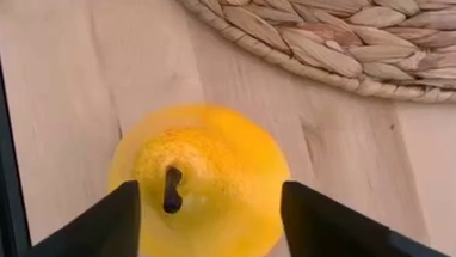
**Question:** Up or down from the gripper's aim in the wrist cam: how far to the yellow pear?
**Answer:** 1.0 centimetres up

**Question:** Q: lateral offset of the yellow pear from the end effector's fingertips.
**Answer:** 0.5 centimetres left

